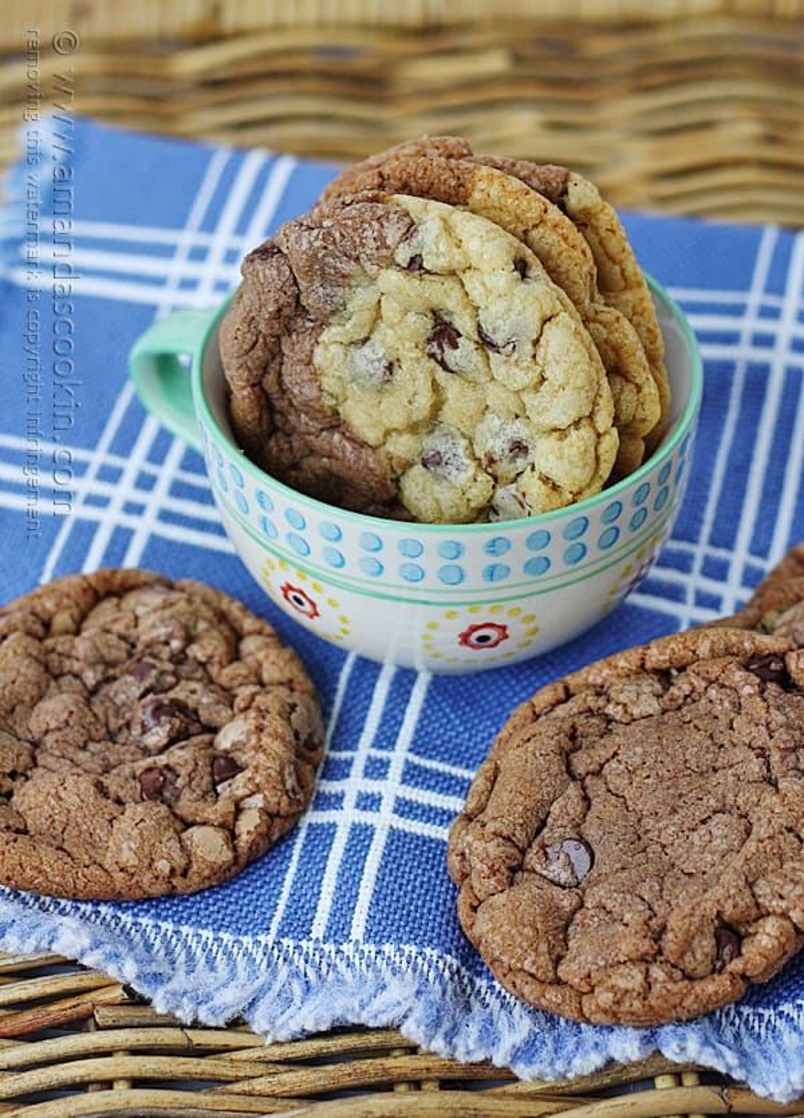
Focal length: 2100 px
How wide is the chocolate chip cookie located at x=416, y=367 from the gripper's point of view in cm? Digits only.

9.2

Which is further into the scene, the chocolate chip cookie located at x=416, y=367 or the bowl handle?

bowl handle

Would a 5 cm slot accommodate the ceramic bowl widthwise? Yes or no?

no

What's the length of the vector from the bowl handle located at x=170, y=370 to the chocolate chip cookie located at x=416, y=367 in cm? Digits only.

11.3

